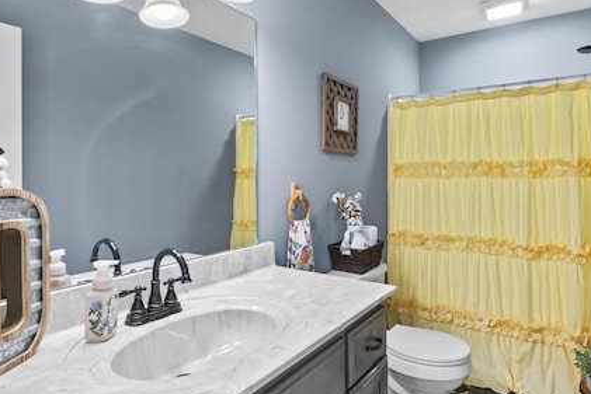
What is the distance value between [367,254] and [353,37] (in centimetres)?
134

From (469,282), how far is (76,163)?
2.10 meters

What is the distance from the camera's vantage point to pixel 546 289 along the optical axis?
207 centimetres

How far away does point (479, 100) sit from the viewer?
223 cm

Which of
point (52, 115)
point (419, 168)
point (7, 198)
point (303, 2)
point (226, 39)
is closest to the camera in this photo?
point (7, 198)

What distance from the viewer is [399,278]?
2535 mm

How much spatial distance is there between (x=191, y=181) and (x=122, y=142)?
0.96 feet

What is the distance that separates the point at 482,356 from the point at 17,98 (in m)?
2.47

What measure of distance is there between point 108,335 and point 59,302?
17 cm

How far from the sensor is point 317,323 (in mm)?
1032

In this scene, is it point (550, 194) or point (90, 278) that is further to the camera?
point (550, 194)

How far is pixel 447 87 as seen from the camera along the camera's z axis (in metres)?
3.32

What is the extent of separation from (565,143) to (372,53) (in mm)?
1304

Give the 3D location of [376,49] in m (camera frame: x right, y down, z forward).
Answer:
(0.58, -1.04, 2.68)

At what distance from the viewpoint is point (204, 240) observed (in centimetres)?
145

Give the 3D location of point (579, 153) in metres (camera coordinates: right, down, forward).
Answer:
(1.48, -0.23, 1.96)

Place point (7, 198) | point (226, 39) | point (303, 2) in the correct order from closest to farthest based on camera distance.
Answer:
point (7, 198)
point (226, 39)
point (303, 2)

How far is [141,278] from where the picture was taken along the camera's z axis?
1.21 m

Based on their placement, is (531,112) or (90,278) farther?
(531,112)

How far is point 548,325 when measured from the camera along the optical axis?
207 cm

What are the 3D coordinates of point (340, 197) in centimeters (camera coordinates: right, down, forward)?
(26, 0, 218)

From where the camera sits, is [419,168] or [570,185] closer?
[570,185]

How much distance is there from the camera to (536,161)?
2.07 m
